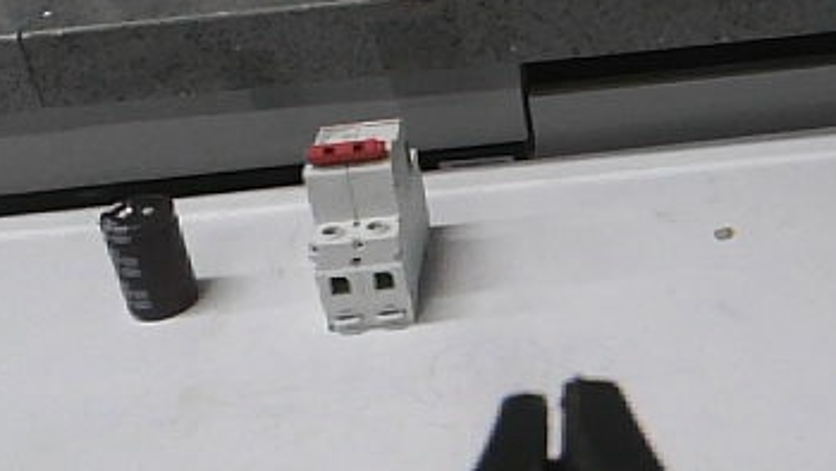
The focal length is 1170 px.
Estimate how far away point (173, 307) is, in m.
0.498
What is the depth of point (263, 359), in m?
0.463
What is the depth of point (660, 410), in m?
0.408
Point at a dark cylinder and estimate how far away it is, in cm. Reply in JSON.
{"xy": [144, 237], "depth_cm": 48.0}
